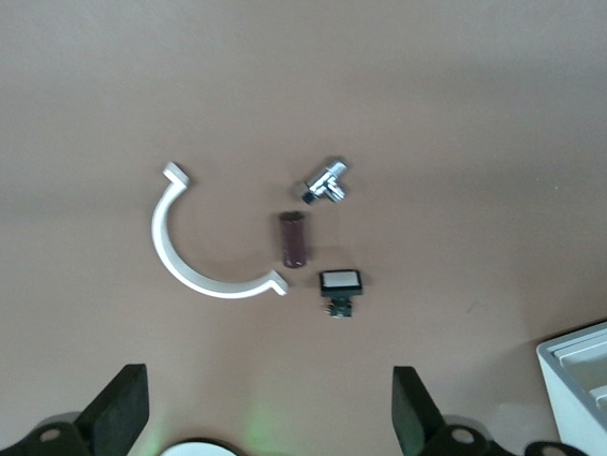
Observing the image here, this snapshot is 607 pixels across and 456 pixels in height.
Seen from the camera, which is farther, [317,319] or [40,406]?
[40,406]

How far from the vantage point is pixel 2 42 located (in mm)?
405

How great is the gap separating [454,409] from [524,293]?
8.36 inches

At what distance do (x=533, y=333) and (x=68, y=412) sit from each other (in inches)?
26.91

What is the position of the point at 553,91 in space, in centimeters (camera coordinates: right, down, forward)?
(25.7, -14.0, 42.9)

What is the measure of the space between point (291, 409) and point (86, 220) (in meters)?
0.389

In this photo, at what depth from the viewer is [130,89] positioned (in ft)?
1.395

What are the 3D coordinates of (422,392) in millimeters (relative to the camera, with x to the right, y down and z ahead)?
(37, 51, 130)

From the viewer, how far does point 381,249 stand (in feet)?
1.652

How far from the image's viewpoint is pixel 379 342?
56.2 cm

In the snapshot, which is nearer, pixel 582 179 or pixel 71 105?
pixel 71 105

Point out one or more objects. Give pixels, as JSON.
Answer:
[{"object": "white half-ring", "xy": [161, 233]}]

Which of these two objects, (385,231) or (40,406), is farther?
(40,406)

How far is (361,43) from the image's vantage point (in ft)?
1.343

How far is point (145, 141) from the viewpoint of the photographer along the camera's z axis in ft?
1.467

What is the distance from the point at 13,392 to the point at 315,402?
448 mm

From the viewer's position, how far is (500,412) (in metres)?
0.617

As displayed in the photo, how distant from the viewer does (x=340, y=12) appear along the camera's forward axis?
0.398 metres
